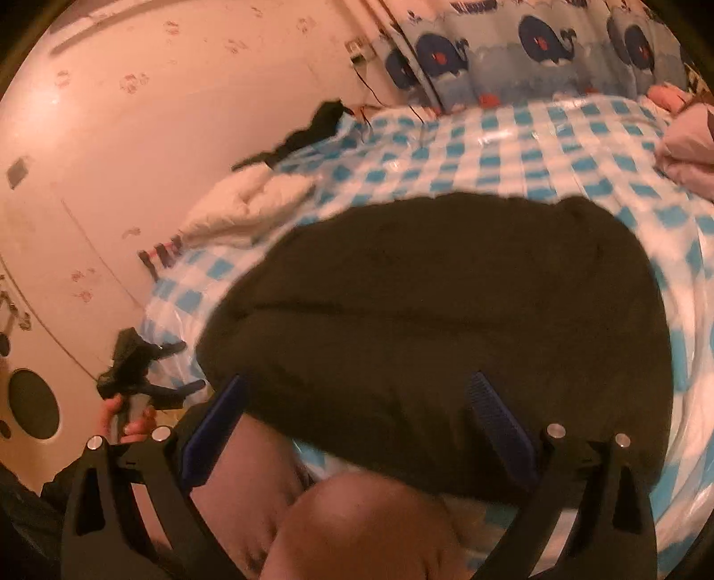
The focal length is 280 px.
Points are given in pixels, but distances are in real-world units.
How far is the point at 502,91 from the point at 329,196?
0.851 m

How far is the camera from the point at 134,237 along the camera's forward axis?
0.656 m

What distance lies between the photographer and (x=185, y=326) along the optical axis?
0.521 meters

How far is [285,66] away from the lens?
0.964 m

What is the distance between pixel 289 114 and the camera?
105.2cm

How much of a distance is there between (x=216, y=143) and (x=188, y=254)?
1.689ft

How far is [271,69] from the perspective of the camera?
3.028ft

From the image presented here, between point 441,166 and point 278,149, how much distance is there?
594 millimetres

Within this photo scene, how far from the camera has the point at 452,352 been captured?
0.161 metres

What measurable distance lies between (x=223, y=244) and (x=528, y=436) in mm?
740

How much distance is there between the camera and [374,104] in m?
1.042

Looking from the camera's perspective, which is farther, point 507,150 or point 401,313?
point 507,150

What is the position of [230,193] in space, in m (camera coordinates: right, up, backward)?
(-0.334, 0.274, -0.628)

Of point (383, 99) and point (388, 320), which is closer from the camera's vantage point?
point (388, 320)

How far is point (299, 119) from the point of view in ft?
3.593

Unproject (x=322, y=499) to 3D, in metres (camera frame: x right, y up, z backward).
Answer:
(-0.023, -0.131, -0.144)

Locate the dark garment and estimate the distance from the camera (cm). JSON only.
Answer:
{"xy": [447, 321], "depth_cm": 17.8}

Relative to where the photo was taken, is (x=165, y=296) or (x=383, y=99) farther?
(x=383, y=99)
